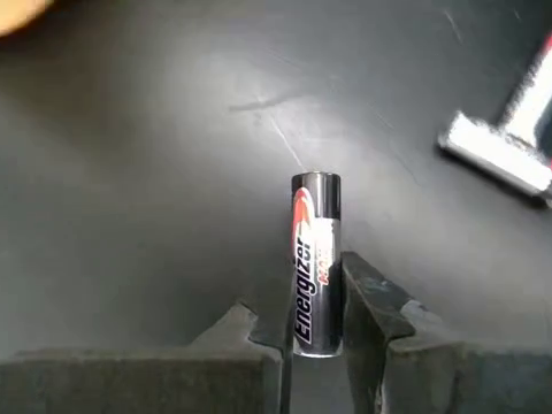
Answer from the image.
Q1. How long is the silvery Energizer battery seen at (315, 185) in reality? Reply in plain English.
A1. The estimate for the length of the silvery Energizer battery seen at (315, 185) is 46 mm.

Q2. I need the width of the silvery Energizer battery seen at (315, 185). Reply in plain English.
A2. The breadth of the silvery Energizer battery seen at (315, 185) is about 12 mm.

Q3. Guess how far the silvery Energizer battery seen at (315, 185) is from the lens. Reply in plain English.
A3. Looking through the camera, the silvery Energizer battery seen at (315, 185) is about 95 mm away.

